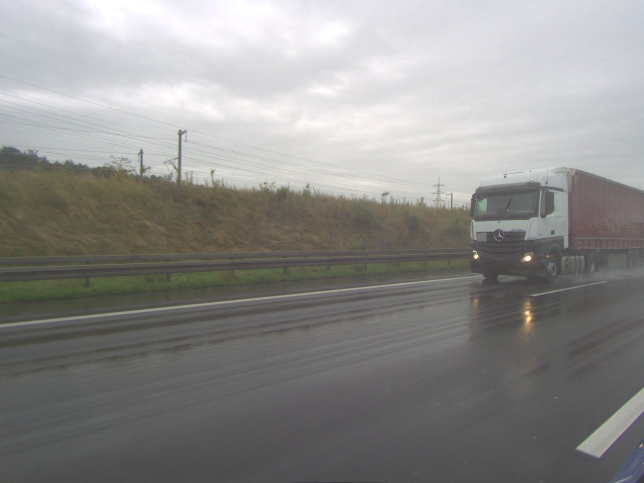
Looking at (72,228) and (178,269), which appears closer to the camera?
(178,269)

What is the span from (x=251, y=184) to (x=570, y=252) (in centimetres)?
1567

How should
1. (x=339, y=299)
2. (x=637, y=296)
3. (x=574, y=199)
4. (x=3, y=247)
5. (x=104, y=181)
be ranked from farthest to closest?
(x=104, y=181)
(x=574, y=199)
(x=3, y=247)
(x=637, y=296)
(x=339, y=299)

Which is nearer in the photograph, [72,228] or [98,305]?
[98,305]

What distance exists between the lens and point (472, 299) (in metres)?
9.02

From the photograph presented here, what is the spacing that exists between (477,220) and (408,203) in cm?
1654

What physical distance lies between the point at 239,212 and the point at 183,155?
18.7 m

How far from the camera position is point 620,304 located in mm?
8710

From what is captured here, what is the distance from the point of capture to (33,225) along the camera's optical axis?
1354cm

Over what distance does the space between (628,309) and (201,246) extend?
13827 mm

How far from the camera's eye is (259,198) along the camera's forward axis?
22186mm

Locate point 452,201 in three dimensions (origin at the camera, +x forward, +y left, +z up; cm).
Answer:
(3434, -1137, 336)

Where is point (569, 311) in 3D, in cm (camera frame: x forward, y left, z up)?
(776, -493, -134)

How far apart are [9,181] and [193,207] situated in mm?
6606

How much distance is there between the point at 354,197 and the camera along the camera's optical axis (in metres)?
28.9

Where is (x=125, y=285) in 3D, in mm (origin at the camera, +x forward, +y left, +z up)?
(10656, 5098, -1105)

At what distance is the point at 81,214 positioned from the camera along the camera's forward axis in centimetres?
1506

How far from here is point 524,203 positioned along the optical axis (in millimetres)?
14636

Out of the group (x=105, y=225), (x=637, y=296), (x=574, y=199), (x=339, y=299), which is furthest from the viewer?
(x=105, y=225)

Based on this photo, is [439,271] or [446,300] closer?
[446,300]

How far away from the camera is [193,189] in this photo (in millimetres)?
20287

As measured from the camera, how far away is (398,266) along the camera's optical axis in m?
17.4

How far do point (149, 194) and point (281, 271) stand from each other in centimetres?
760
